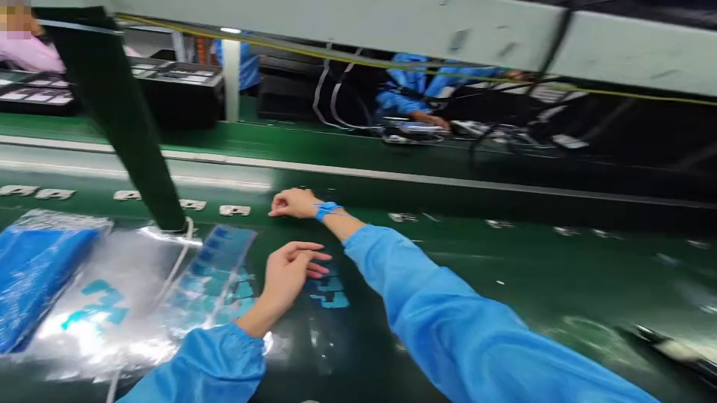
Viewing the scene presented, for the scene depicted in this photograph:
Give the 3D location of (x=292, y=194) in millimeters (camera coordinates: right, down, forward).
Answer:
(-139, -20, 500)

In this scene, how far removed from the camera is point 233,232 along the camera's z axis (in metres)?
0.445

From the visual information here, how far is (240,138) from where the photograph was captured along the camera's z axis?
1043 millimetres

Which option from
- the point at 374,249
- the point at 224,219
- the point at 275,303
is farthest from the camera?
the point at 224,219

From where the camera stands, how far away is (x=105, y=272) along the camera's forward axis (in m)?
0.283

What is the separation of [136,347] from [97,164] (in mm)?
564

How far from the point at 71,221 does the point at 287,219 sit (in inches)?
17.51

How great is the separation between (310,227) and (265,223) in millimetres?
109

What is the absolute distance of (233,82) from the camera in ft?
2.407

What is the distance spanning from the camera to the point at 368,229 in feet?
1.359

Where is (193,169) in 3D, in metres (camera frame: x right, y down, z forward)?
(-0.804, -0.221, 1.013)

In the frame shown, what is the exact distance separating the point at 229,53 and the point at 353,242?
2.704ft

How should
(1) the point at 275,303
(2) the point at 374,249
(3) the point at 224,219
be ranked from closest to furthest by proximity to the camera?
(1) the point at 275,303, (2) the point at 374,249, (3) the point at 224,219

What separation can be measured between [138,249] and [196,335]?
24.4 cm

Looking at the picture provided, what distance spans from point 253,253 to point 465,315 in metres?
0.338

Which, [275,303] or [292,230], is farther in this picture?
[292,230]

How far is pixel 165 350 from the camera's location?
0.244m

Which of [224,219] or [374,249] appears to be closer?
[374,249]

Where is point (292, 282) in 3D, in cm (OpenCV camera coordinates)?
(-8.9, 15.4, 32.1)

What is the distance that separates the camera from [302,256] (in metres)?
0.358

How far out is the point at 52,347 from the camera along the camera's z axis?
0.624 ft

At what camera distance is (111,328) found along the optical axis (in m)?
0.235
